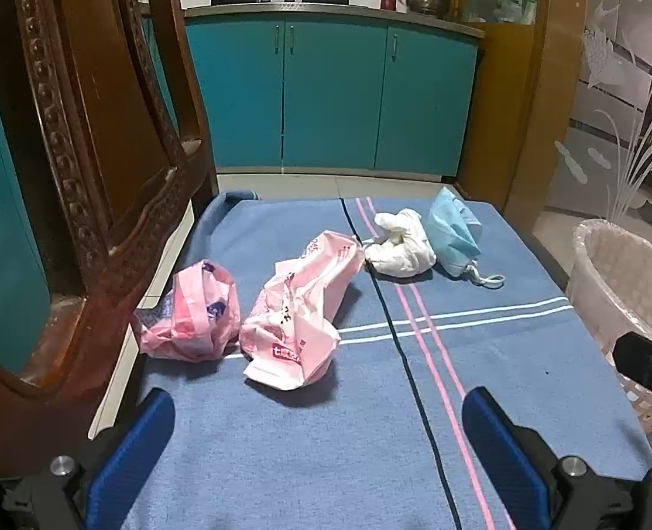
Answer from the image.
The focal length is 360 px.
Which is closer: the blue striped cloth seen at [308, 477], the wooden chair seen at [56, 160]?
the wooden chair
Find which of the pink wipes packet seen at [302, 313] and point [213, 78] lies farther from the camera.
point [213, 78]
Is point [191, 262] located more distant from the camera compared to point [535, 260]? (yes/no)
no
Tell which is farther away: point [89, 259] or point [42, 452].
point [89, 259]
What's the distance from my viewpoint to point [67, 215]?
roughly 0.147 m
